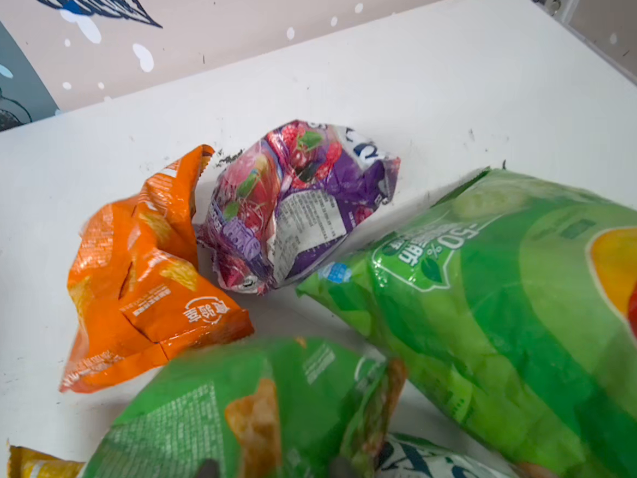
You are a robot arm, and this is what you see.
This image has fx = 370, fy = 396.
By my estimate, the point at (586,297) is 144 mm from the camera.
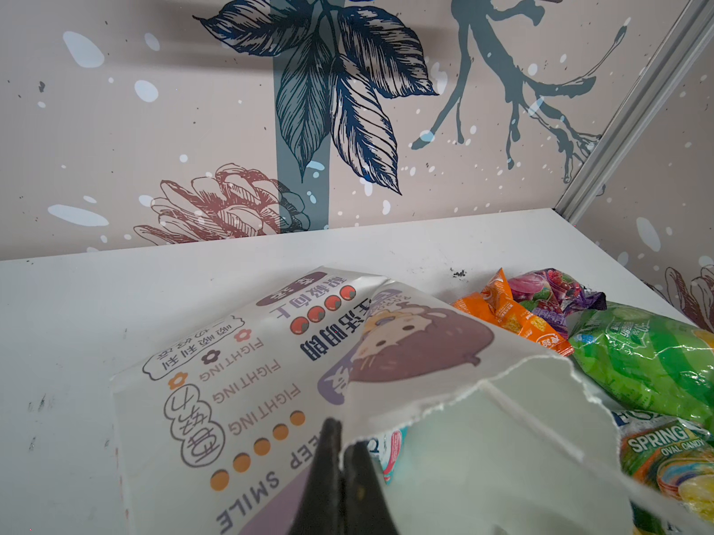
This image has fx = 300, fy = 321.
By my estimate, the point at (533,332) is 337 mm from the camera.
